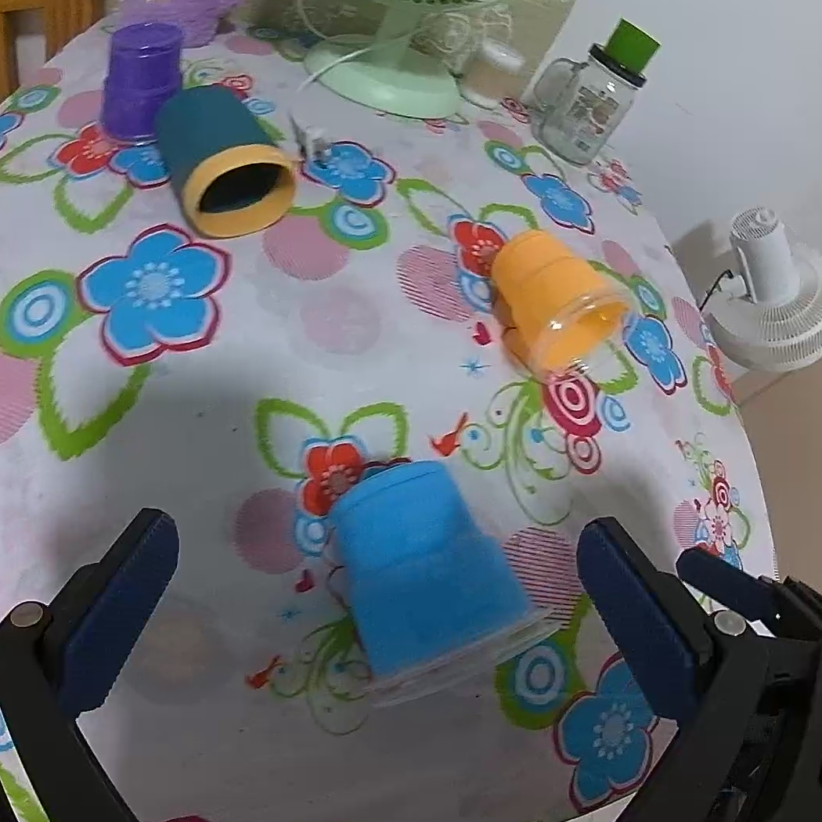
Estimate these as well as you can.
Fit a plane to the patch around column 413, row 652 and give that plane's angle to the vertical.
40 degrees
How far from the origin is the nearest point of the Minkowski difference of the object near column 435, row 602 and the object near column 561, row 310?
12 cm
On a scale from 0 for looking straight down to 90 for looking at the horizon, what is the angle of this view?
35 degrees
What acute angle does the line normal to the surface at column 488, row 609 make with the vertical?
31 degrees
